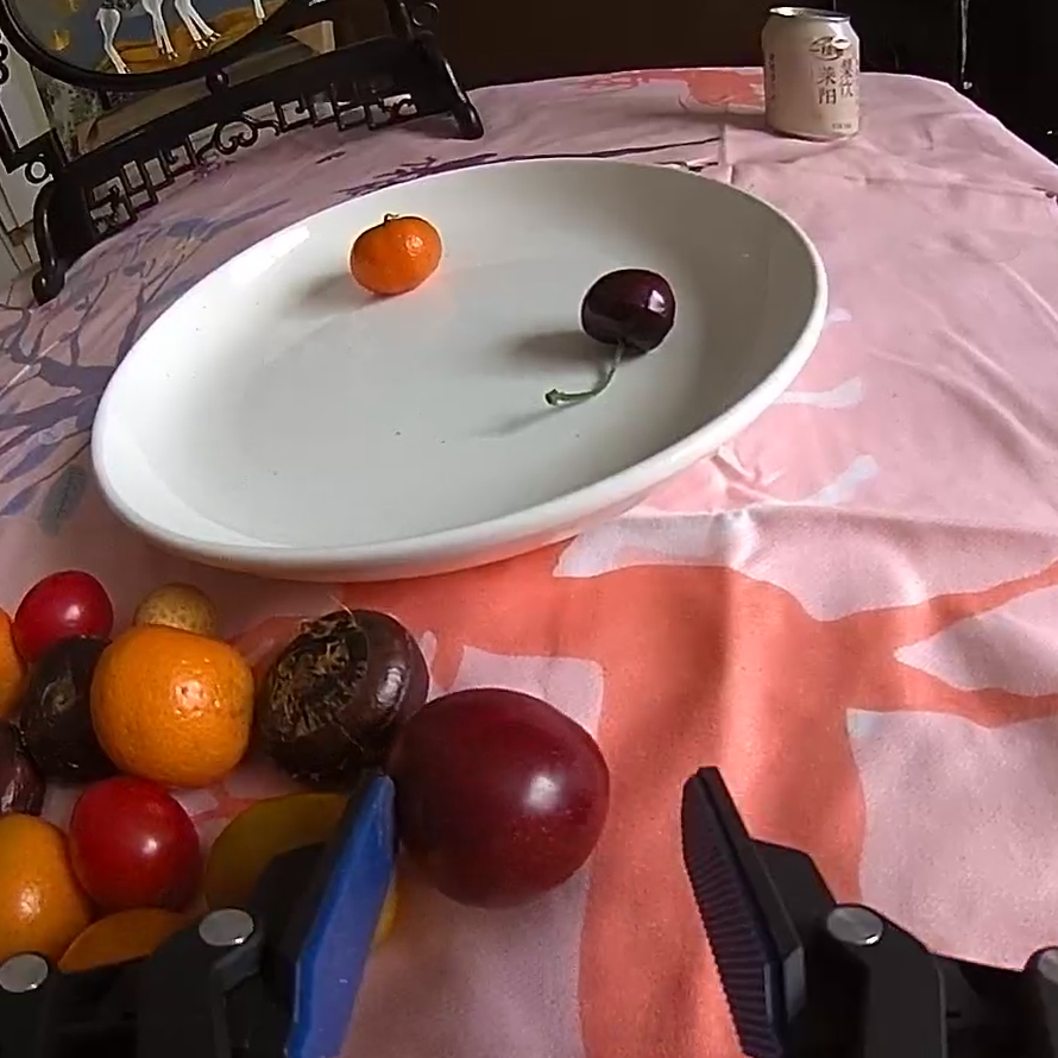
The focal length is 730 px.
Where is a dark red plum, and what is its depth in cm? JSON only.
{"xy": [498, 797], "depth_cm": 11.4}
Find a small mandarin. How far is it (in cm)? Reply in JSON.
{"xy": [397, 256], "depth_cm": 26.7}
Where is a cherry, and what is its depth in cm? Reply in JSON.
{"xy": [627, 306], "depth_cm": 21.3}
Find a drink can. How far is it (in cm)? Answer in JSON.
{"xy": [811, 74], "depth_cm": 34.9}
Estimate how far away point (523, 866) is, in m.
0.115
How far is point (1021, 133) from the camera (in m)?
1.782
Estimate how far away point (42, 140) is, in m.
0.420
